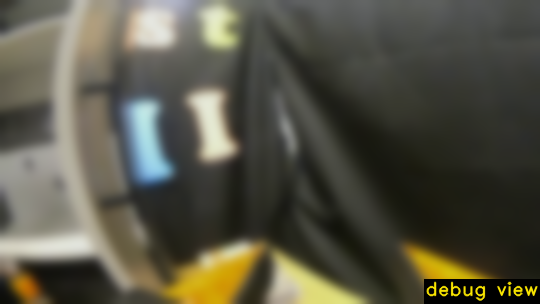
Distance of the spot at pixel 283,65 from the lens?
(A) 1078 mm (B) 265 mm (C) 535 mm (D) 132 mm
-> (A)
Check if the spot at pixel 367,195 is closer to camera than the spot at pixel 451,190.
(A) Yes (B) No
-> (B)
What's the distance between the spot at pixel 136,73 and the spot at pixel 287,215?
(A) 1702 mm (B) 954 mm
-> (B)
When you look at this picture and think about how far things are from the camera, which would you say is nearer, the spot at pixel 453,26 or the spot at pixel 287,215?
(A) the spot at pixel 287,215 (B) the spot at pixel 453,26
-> (B)
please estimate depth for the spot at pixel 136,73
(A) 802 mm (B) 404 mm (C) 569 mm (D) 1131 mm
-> (A)
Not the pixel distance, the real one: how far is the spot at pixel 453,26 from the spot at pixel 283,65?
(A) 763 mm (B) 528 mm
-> (A)
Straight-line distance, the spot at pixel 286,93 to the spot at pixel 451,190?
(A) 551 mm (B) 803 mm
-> (B)
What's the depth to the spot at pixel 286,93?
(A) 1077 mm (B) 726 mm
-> (A)
